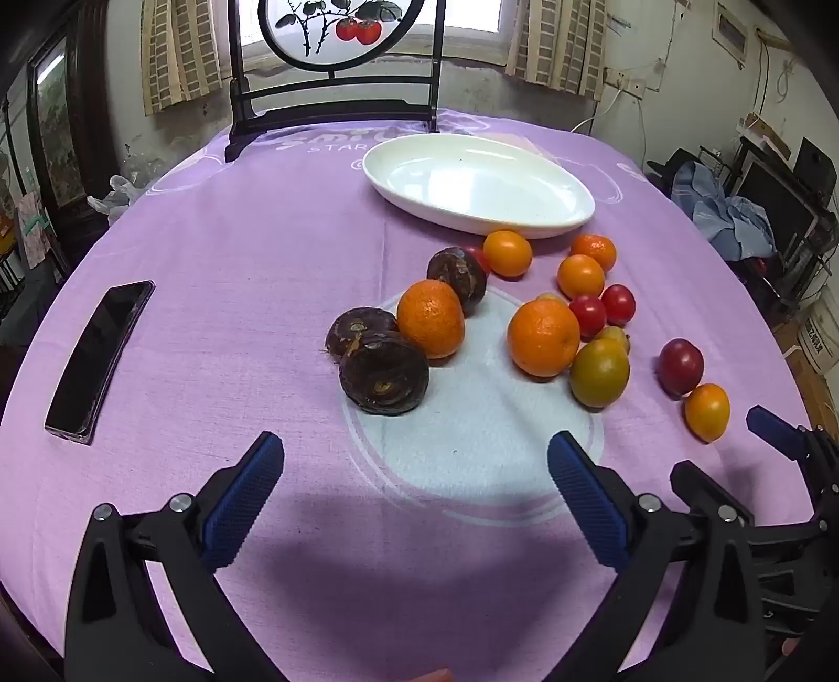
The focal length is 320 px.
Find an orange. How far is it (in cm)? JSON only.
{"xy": [429, 313], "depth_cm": 16.7}
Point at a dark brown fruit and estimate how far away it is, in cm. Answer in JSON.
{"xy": [383, 372], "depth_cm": 15.0}
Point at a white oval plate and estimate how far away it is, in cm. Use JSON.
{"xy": [479, 185], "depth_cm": 33.1}
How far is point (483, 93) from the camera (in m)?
0.856
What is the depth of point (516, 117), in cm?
91.9
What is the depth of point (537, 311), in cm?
16.8
